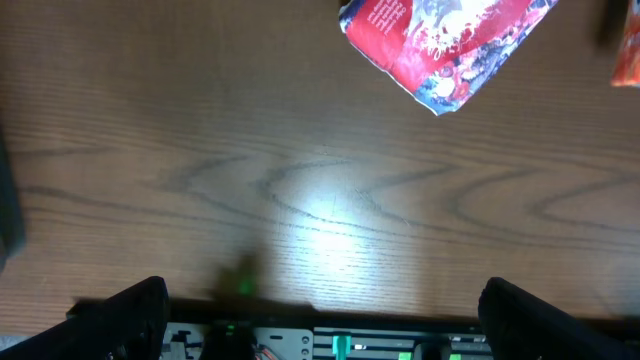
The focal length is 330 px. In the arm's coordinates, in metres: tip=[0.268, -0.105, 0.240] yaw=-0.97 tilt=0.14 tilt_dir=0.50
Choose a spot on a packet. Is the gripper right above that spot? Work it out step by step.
Packet: at (441, 43)
Going straight down, the gripper lands at: (318, 136)
Gap right in the image ~ 0.094 m
Gap up in the image ~ 0.085 m
Image right, in the arm's axes = (cos(yaw), sin(yaw)) = (cos(-0.97), sin(-0.97)) = (0.565, -0.825)
Image up, in the arm's axes = (-sin(yaw), cos(yaw)) = (0.825, 0.565)
Move = gap right * image right + gap up * image up = 0.094 * (0.565, -0.825) + 0.085 * (0.825, 0.565) = (0.123, -0.030) m
Target = tip + move = (0.268, -0.105) + (0.123, -0.030) = (0.391, -0.135) m
Length of the move = sqrt(0.123**2 + (-0.030)**2) = 0.127 m
Lined up (within 0.02 m)? 0.127 >= 0.02, so no
